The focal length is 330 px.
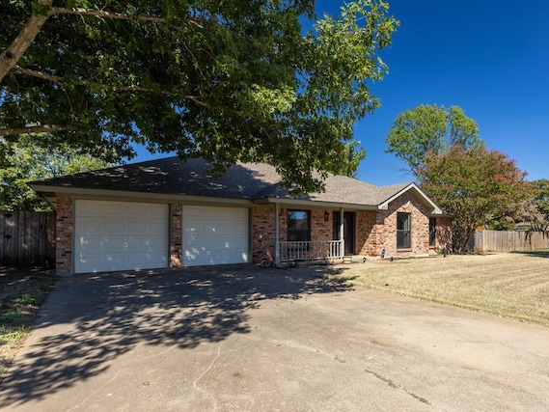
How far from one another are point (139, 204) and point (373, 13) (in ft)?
29.1

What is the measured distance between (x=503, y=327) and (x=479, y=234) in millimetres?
22383

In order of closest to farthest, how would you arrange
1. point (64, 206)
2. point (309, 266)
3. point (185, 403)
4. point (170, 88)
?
point (185, 403) < point (170, 88) < point (64, 206) < point (309, 266)

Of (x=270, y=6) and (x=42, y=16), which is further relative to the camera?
(x=270, y=6)

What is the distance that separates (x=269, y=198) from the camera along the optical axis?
481 inches

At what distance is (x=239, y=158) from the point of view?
9.06 m

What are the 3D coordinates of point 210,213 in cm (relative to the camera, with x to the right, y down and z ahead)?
(-240, 29, 1258)

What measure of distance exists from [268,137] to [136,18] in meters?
3.54

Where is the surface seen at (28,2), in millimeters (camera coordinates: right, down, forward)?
(-4204, -3484, 5782)

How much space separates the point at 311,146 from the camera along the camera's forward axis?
25.7 ft

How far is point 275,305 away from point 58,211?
24.5ft

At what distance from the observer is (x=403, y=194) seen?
17.1m

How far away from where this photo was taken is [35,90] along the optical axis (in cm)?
695

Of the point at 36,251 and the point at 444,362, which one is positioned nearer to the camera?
the point at 444,362

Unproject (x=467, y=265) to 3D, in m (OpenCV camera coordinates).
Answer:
(8.26, 2.56, 13.93)

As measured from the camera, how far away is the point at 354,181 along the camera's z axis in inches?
748

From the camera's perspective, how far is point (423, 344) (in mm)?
4572

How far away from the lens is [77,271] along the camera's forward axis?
10189mm

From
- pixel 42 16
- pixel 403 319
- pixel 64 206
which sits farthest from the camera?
pixel 64 206

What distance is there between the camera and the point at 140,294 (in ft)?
25.2

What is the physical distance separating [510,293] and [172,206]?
34.0ft

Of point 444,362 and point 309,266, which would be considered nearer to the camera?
point 444,362

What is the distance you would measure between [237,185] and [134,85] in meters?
7.60
